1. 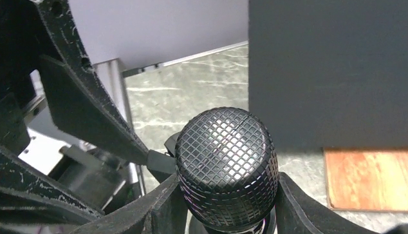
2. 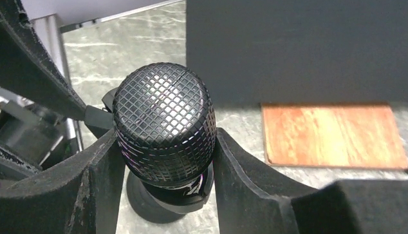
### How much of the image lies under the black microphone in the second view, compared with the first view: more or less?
more

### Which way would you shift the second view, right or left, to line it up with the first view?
right

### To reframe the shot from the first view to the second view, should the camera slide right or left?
right

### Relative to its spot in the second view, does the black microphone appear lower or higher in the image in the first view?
lower

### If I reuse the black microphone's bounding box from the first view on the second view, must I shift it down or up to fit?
up

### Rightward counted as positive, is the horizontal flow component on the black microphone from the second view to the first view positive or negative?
positive

